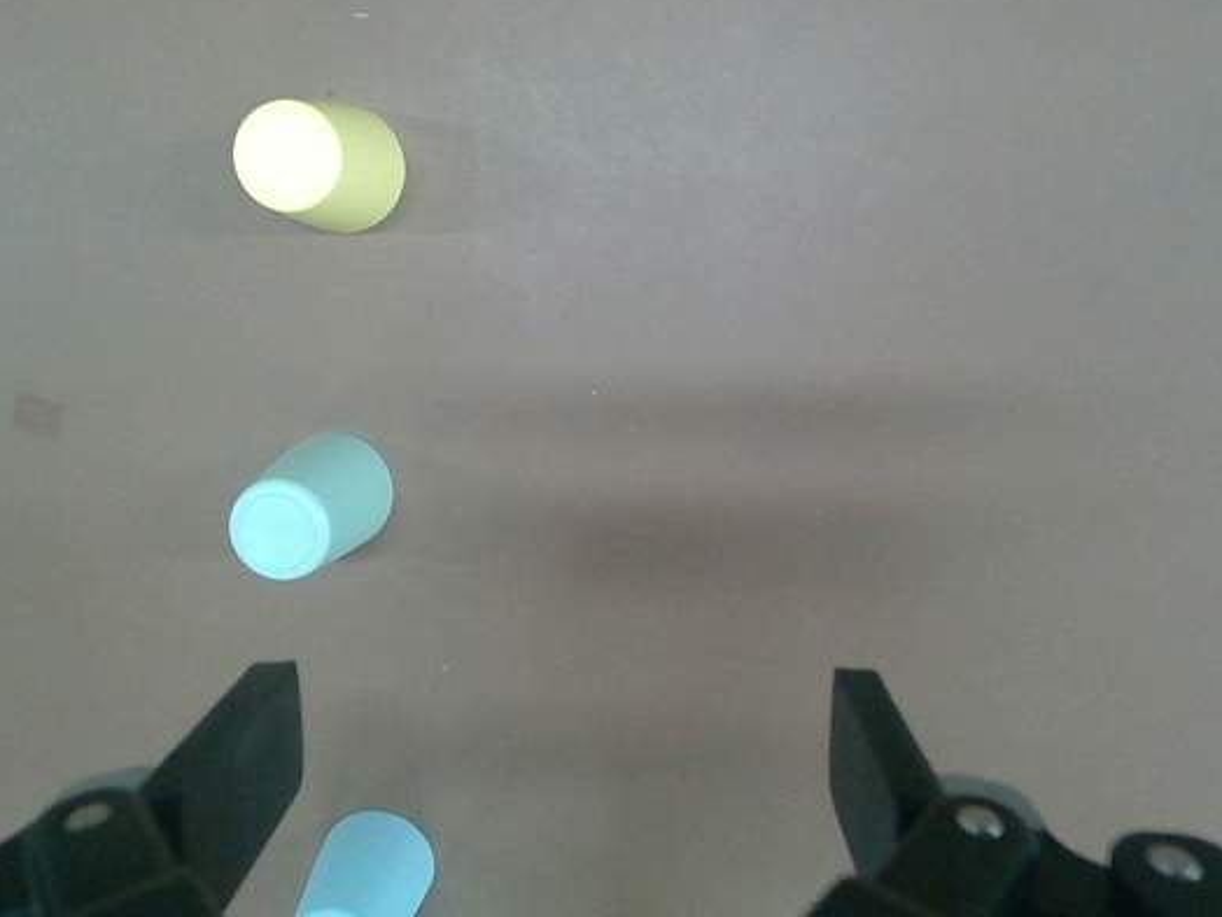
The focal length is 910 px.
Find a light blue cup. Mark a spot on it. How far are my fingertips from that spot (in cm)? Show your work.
Where the fingertips would meet: pixel (576, 689), depth: about 16.4 cm
Light blue cup: pixel (320, 498), depth: about 48.2 cm
Forward = object depth - fingertip depth = 48.2 - 16.4 = 31.8 cm
Right of the fingertips: about -15.8 cm
Down from the fingertips: about 1.4 cm
Distance = sqrt(forward^2 + right^2 + down^2) = sqrt(31.8^2 + (-15.8)^2 + 1.4^2) = 35.5 cm
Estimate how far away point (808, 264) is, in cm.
53.5
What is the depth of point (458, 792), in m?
0.59
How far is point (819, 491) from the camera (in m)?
0.55
